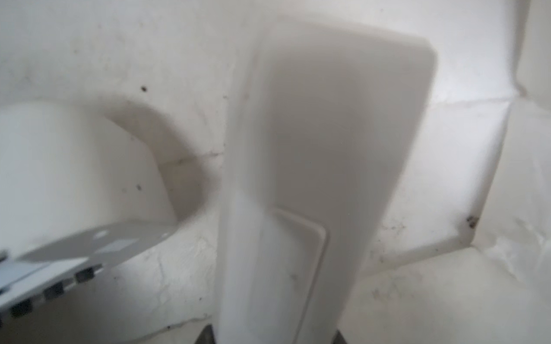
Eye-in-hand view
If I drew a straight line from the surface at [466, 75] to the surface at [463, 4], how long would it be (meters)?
0.02 m
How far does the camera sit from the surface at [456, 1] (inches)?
4 in
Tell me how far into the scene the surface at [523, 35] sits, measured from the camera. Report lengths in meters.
0.10 m
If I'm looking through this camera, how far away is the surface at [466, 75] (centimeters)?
10 cm
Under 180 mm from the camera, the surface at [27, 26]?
yes
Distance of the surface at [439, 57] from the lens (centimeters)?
10 cm
